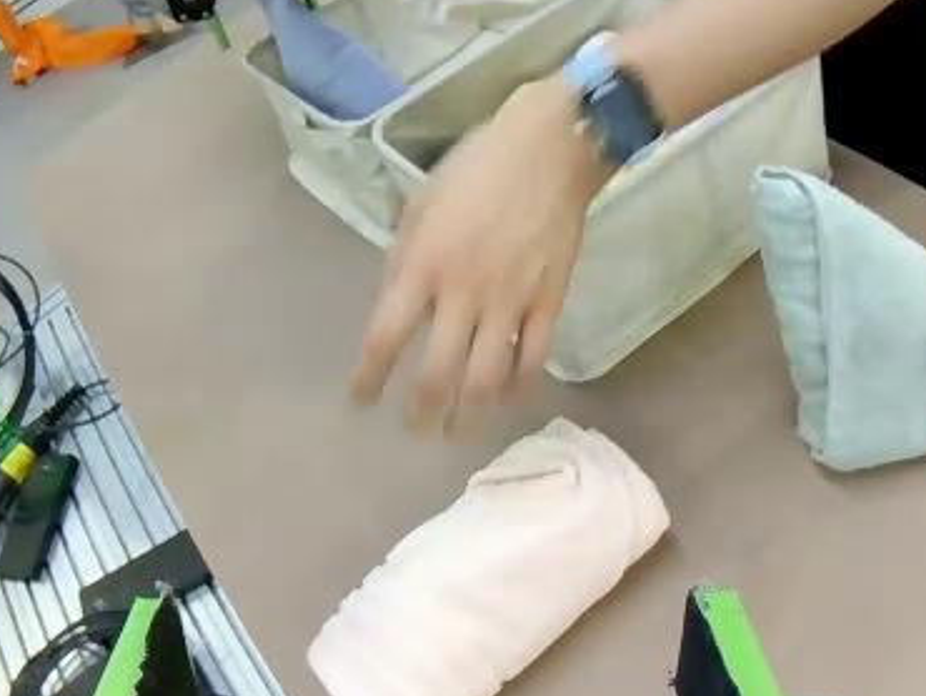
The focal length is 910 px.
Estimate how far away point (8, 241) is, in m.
2.709
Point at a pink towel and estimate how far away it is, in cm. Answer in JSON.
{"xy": [494, 589], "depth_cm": 47.4}
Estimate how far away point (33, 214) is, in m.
1.037
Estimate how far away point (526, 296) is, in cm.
44.8
